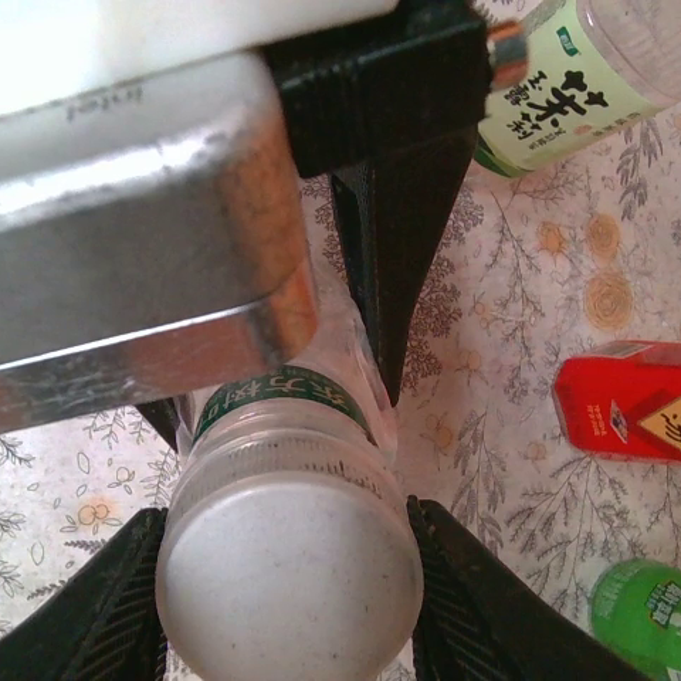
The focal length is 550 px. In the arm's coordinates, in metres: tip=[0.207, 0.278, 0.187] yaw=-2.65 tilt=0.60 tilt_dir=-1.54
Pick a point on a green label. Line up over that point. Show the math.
Green label: pixel (291, 382)
Spot straight below the gripper: (284, 530)
Error right in the image ≈ 0.003 m
Error up in the image ≈ 0.026 m
Image right, in the arm's axes = (cos(yaw), sin(yaw)) = (cos(-2.65), sin(-2.65)) = (-0.882, -0.472)
Image up, in the arm's axes = (-sin(yaw), cos(yaw)) = (0.472, -0.882)
Move = error right * image right + error up * image up = 0.003 * (-0.882, -0.472) + 0.026 * (0.472, -0.882) = (0.010, -0.024) m
Target = tip + move = (0.207, 0.278) + (0.010, -0.024) = (0.217, 0.254) m
Length of the move = sqrt(0.010^2 + (-0.024)^2) = 0.026 m
Lined up before moving (within 0.02 m)? 0.026 >= 0.02, so no
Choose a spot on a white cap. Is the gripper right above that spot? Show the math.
White cap: pixel (291, 568)
Spot straight below the gripper: (284, 530)
Error right in the image ≈ -0.006 m
Error up in the image ≈ 0.001 m
Image right, in the arm's axes = (cos(yaw), sin(yaw)) = (cos(-2.65), sin(-2.65)) = (-0.882, -0.472)
Image up, in the arm's axes = (-sin(yaw), cos(yaw)) = (0.472, -0.882)
Move = error right * image right + error up * image up = -0.006 * (-0.882, -0.472) + 0.001 * (0.472, -0.882) = (0.006, 0.002) m
Target = tip + move = (0.207, 0.278) + (0.006, 0.002) = (0.213, 0.280) m
Length of the move = sqrt(0.006^2 + 0.002^2) = 0.006 m
Lined up (within 0.02 m)? 0.006 < 0.02, so yes
